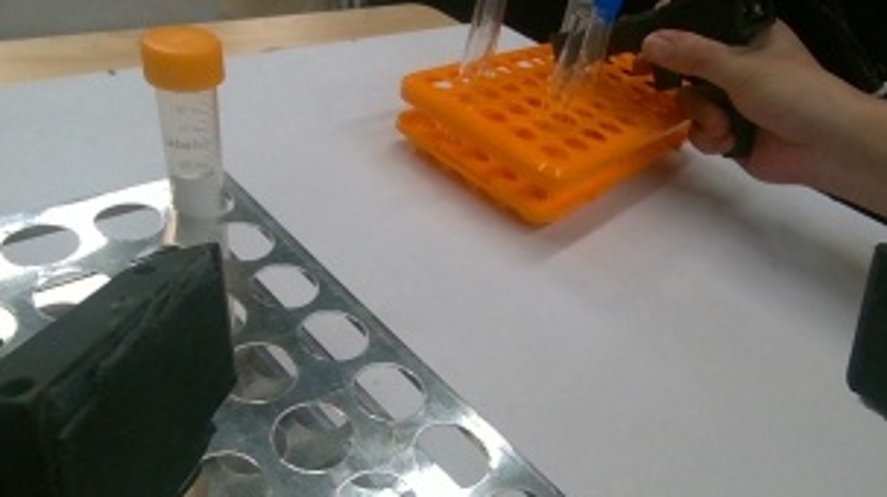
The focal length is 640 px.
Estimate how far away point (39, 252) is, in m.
0.170
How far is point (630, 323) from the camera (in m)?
0.332
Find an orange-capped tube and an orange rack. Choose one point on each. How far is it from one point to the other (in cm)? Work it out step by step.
Orange-capped tube: pixel (182, 54), depth ≈ 16.7 cm
Orange rack: pixel (540, 159), depth ≈ 34.4 cm
Offset across the image ≈ 11.2 cm
Depth offset = 34.4 - 16.7 = 17.7 cm
Straight-line distance = √(offset across the image² + depth offset²) = √(11.2² + 17.7²) = 20.9 cm
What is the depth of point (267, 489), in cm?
13.5
